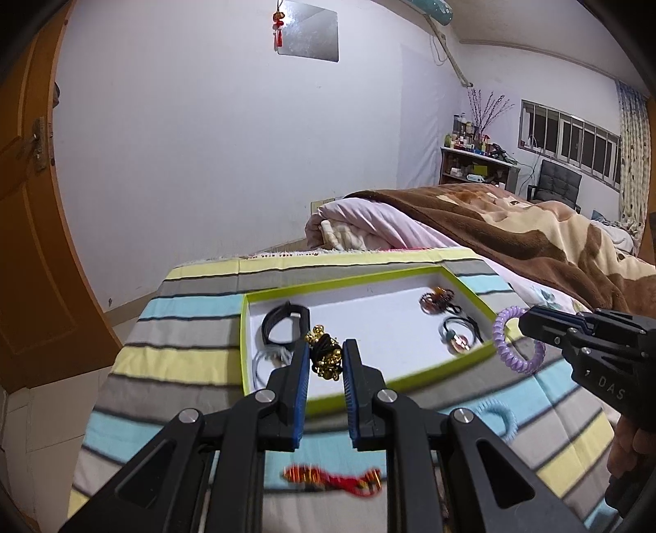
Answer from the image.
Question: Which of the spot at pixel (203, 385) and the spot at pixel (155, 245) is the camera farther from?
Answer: The spot at pixel (155, 245).

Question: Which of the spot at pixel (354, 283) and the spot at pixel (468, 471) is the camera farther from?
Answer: The spot at pixel (354, 283).

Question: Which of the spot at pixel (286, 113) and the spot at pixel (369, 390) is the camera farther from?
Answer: The spot at pixel (286, 113).

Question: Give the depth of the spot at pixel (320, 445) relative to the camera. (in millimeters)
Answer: 170 millimetres.

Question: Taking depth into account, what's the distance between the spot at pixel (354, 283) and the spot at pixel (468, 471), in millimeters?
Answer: 280 millimetres.

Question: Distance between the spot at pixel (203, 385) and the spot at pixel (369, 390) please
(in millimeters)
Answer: 196 millimetres.

